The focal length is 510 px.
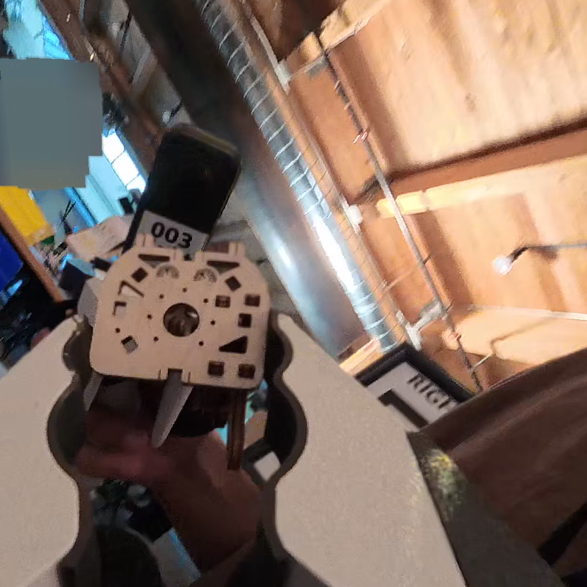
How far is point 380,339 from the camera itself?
14.871 ft

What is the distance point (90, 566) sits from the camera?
0.065m

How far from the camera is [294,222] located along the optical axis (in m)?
4.800

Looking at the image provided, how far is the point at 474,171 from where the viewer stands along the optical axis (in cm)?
364.7

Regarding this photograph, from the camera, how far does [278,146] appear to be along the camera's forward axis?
4.138 meters

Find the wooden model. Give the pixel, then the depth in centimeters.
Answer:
(178, 325), 13.2 centimeters

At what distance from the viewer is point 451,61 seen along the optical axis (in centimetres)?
365.7

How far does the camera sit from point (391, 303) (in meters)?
4.544

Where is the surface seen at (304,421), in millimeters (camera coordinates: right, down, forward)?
(2, 25, 96)

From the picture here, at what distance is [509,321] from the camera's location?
4265 mm

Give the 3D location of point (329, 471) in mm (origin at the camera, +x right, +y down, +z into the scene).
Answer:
(5, 30, 84)
